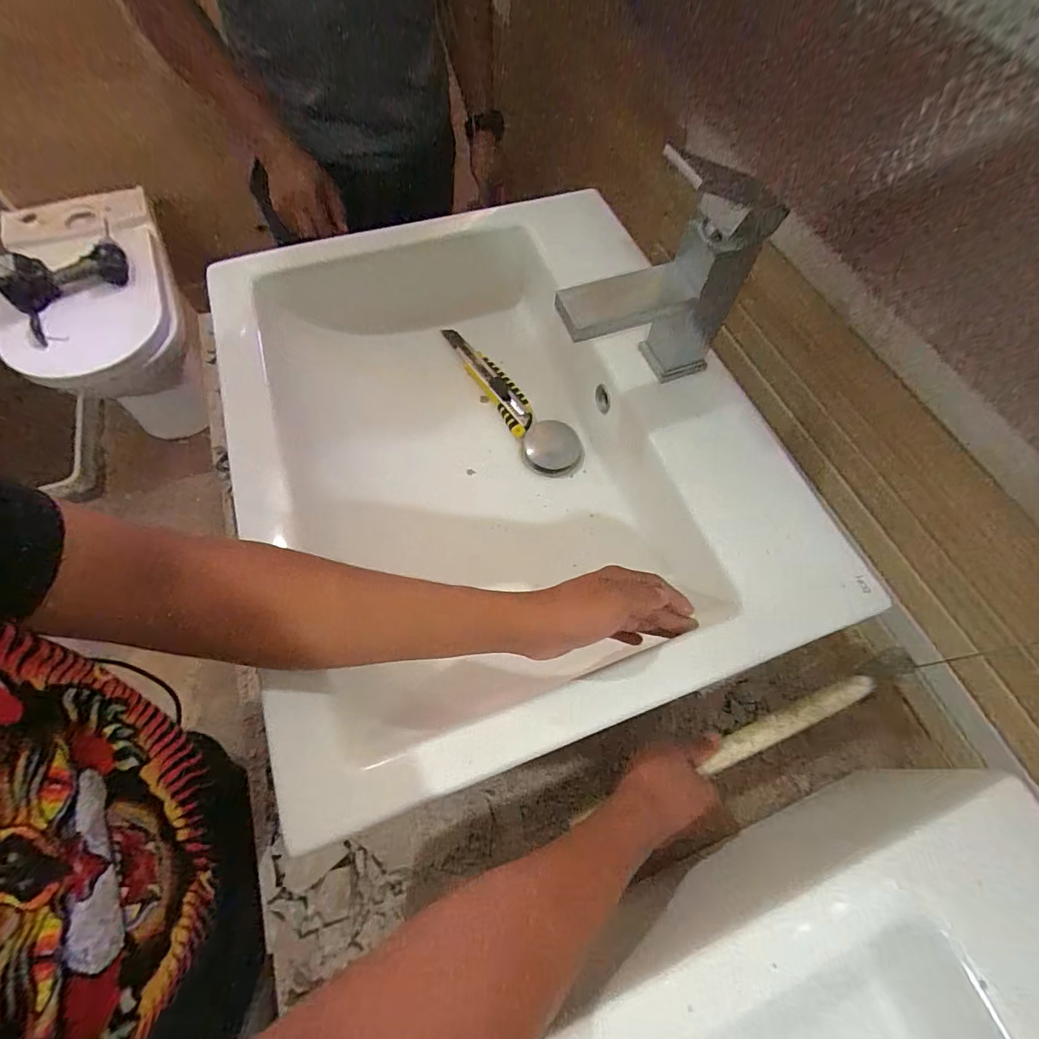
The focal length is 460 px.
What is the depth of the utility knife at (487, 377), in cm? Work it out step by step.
Edge pixels: (448, 329), (524, 435)
Actual size parallel to the image plane ≈ 15.8 cm
Apparent size = √((524 - 448)² + (435 - 329)²) = 130 px
Distance = focal length · actual size / apparent size = 460 · 15.8 / 130 = 55.9 cm
